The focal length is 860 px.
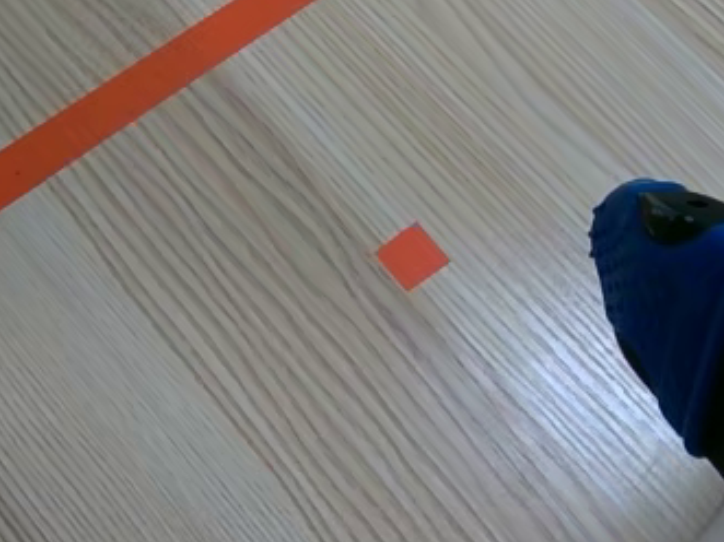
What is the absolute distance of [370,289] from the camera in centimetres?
30.6

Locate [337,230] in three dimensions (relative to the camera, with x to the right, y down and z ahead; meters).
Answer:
(-0.009, -0.015, 0.311)

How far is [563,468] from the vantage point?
294mm

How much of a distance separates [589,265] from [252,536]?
0.495 feet

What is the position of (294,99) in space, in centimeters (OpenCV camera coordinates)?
(-2.6, -6.6, 32.5)

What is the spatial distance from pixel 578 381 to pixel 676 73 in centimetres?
13.5

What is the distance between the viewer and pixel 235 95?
1.058ft

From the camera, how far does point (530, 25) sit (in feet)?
1.12

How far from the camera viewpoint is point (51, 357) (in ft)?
0.95

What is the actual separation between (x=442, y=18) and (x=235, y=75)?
0.287 feet

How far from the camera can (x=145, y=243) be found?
304 millimetres

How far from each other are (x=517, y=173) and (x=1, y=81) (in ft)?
0.65

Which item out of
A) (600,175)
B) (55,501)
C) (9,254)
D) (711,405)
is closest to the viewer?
(711,405)

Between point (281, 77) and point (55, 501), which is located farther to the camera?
point (281, 77)

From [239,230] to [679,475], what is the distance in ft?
0.57

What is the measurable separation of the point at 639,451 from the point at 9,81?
264mm

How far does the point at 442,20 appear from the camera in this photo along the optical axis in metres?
0.34

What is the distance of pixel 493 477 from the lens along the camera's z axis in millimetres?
292

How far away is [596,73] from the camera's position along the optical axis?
0.34 m

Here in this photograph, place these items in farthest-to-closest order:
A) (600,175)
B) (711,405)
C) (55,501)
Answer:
(600,175)
(55,501)
(711,405)

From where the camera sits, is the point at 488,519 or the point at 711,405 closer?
the point at 711,405

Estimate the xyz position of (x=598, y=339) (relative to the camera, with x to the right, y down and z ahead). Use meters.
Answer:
(0.084, 0.024, 0.308)
